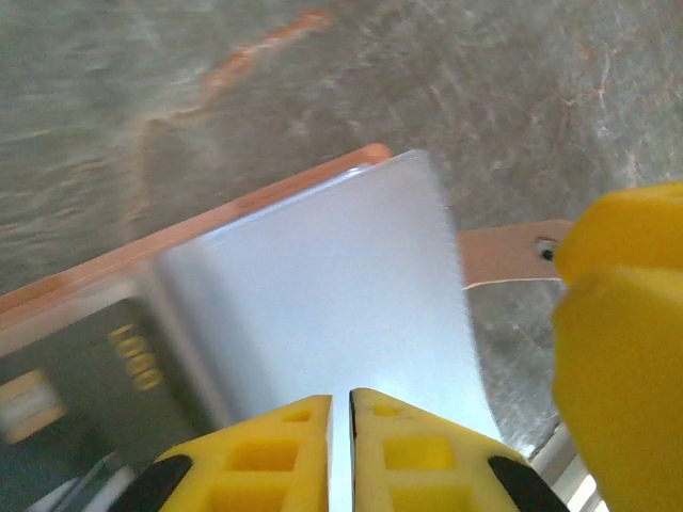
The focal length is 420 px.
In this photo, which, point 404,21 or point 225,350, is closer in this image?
point 225,350

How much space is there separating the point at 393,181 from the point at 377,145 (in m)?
0.01

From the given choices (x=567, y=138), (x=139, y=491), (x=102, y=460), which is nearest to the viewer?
(x=139, y=491)

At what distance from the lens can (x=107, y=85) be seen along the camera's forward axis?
99 mm

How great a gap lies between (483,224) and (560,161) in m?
0.08

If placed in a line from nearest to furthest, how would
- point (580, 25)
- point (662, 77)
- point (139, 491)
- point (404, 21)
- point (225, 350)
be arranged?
point (139, 491)
point (225, 350)
point (404, 21)
point (580, 25)
point (662, 77)

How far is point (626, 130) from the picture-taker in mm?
268

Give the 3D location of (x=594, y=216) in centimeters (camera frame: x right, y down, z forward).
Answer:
(4.2, -0.7, 6.8)

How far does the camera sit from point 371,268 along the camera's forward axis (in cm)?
13.7

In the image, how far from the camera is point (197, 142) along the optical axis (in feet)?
0.36

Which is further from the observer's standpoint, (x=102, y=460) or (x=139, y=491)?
(x=102, y=460)

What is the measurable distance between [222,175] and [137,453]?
70 mm

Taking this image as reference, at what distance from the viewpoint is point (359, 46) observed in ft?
0.48

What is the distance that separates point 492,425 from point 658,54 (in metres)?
0.32

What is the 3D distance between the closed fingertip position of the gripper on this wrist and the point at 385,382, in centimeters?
4.7

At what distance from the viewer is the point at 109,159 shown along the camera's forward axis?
98 millimetres

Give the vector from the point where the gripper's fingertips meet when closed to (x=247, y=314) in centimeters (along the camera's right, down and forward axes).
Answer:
(-2.5, -2.0, 1.8)

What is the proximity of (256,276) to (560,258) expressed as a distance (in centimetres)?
7.3

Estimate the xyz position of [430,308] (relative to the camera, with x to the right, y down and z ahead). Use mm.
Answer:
(34, 19, 151)

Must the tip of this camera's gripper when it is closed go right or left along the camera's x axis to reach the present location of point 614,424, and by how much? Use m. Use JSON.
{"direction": "right", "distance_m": 0.028}

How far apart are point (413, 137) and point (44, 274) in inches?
4.87

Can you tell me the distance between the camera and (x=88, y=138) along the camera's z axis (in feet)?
0.32

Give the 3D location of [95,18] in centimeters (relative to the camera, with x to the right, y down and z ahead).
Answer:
(-5.8, -5.7, 9.9)

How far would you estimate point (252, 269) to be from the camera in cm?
11.3

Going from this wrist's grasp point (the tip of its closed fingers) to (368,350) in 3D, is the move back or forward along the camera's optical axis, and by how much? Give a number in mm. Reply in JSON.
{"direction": "forward", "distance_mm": 40}

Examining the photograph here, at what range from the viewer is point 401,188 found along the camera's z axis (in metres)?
0.15

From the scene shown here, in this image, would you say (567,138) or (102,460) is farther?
(567,138)
